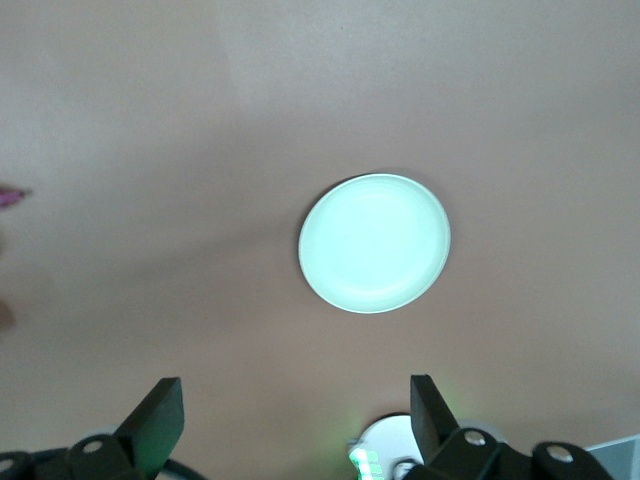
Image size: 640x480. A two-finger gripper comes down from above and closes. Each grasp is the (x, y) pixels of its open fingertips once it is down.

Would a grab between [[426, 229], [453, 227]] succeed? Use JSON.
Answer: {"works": true}

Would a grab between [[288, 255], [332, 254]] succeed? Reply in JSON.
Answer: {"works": true}

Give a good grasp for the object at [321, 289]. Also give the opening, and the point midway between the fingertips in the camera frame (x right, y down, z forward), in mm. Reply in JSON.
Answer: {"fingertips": [[302, 281], [333, 265]], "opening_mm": 55, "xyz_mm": [-7, 50, 607]}

